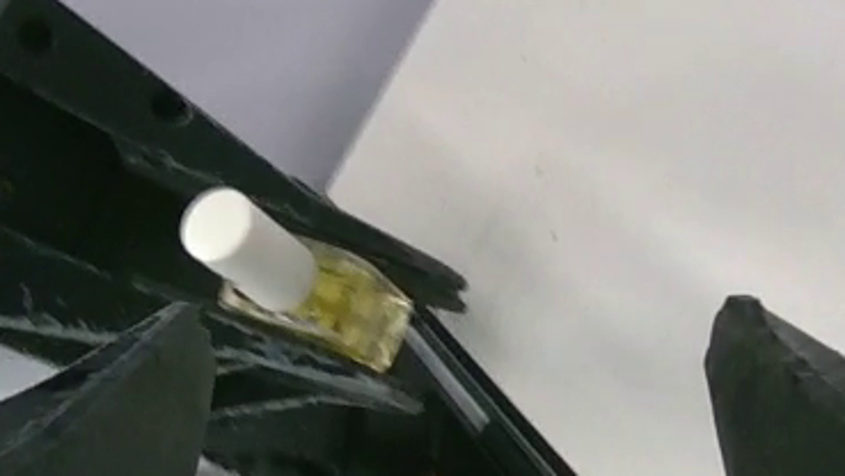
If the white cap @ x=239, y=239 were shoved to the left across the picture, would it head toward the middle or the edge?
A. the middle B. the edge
B
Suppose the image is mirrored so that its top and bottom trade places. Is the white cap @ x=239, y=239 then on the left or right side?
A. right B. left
B
